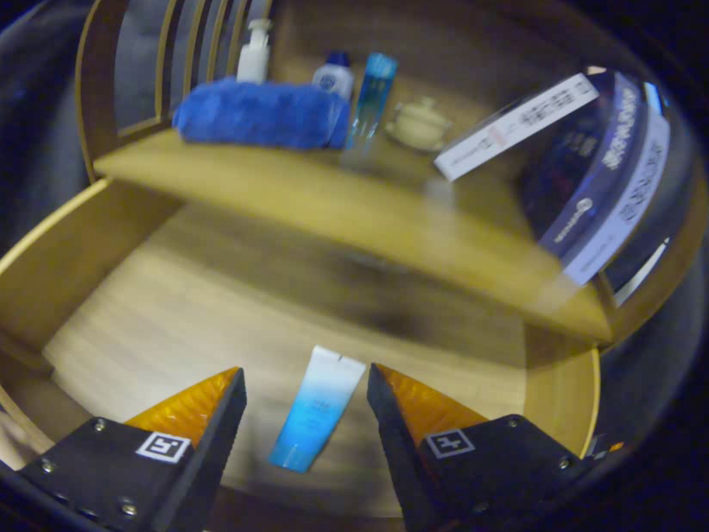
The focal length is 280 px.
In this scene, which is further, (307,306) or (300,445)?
(307,306)

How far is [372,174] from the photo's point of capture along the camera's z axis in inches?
9.74

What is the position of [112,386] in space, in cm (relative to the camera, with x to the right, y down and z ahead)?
(-18.9, 11.5, 14.4)

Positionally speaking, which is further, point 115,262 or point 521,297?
point 115,262

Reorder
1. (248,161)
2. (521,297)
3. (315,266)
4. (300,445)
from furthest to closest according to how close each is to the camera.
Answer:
(315,266)
(248,161)
(521,297)
(300,445)

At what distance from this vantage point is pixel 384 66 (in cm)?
26.8

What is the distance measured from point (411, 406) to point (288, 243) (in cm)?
23.4

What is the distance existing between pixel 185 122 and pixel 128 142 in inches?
2.78

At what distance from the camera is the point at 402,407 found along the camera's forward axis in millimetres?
103

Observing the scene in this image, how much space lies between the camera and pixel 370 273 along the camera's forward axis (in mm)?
297

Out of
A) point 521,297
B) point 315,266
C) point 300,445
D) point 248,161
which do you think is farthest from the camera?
point 315,266

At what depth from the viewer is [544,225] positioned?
241mm

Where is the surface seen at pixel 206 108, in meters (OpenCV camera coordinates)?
(-0.121, -0.159, 0.183)

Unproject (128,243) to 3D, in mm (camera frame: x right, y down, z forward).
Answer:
(-230, -27, 222)

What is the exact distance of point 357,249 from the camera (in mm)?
168

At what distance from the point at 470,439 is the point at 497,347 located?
0.245m

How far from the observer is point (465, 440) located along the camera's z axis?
0.225 feet

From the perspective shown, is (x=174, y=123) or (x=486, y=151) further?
(x=486, y=151)

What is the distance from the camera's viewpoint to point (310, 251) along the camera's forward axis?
0.296 meters

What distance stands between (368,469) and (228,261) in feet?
0.838

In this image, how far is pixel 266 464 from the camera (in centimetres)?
15.2

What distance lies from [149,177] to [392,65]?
1.034ft

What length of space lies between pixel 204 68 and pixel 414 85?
0.305 metres
